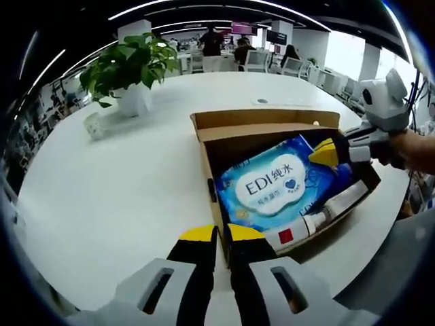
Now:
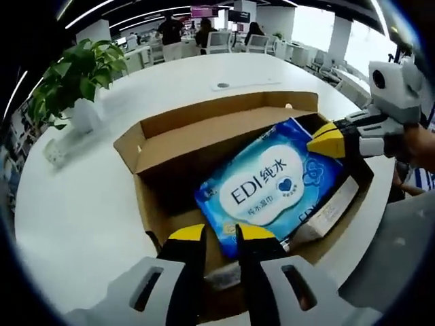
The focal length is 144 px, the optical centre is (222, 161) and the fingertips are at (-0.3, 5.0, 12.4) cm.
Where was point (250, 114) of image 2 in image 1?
[280, 125]
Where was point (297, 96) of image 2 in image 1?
[323, 114]
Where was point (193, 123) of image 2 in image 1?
[233, 125]
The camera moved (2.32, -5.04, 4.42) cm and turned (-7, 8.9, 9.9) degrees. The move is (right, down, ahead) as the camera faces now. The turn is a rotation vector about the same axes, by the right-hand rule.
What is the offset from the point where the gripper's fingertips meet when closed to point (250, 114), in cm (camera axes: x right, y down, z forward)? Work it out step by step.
Same point in image 1: (280, 125)
Lens distortion: too large to triangulate
Estimated depth ~ 26.3 cm
Right of the camera ~ 5.4 cm
Down from the camera ~ -9.1 cm
Offset = (right, down, depth) - fingertips = (5.4, -9.1, 26.3) - (-0.3, 5.0, 12.4) = (5.7, -14.1, 13.9) cm
Between the fingers? no
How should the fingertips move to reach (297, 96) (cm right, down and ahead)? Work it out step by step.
Same point in image 1: (323, 114)
Lens distortion: too large to triangulate
Estimated depth ~ 24.0 cm
Right of the camera ~ 15.2 cm
Down from the camera ~ -13.3 cm
Offset = (right, down, depth) - fingertips = (15.2, -13.3, 24.0) - (-0.3, 5.0, 12.4) = (15.5, -18.3, 11.6) cm
Between the fingers? no
